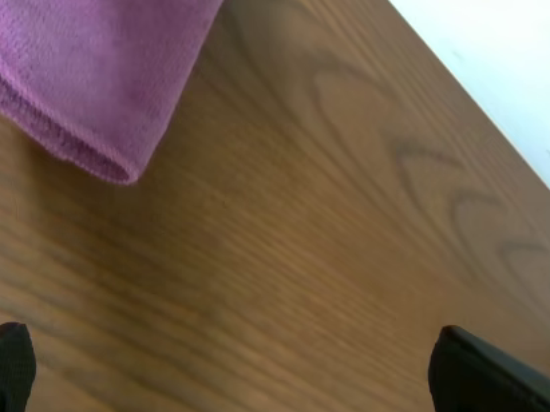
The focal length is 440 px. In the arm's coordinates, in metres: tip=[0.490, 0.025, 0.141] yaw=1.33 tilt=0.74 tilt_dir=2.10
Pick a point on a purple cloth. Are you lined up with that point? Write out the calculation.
Purple cloth: at (54, 34)
Going straight down, the gripper lands at: (64, 266)
Gap right in the image ≈ -0.019 m
Gap up in the image ≈ 0.097 m
Image right, in the arm's axes = (cos(yaw), sin(yaw)) = (cos(1.33), sin(1.33)) = (0.238, 0.971)
Image up, in the arm's axes = (-sin(yaw), cos(yaw)) = (-0.971, 0.238)
Move = gap right × image right + gap up × image up = -0.019 × (0.238, 0.971) + 0.097 × (-0.971, 0.238) = (-0.099, 0.005) m
Goal = tip + move = (0.490, 0.025) + (-0.099, 0.005) = (0.391, 0.030) m
Distance to move = √((-0.099)² + 0.005²) = 0.099 m
Lined up (within 0.02 m)? 0.099 ≥ 0.02, so no
